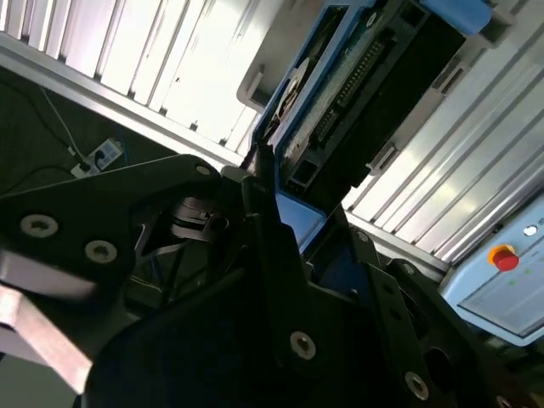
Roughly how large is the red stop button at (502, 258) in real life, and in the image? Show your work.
Physical span ≈ 3.8 cm
Edge pixels: (496, 268), (511, 246)
Apparent span = √((511 − 496)² + (268 − 246)²) = 27 px
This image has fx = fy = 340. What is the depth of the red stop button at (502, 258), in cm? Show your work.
Depth = focal length × physical span ÷ apparent span = 340 × 3.8 ÷ 27 = 47.9 cm
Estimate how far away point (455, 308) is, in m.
0.530
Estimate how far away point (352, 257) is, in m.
0.110
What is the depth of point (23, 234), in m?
0.061
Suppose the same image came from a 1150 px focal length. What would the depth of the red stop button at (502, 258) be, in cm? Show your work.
Depth = focal length × physical span ÷ apparent span = 1150 × 3.8 ÷ 27 = 161.9 cm
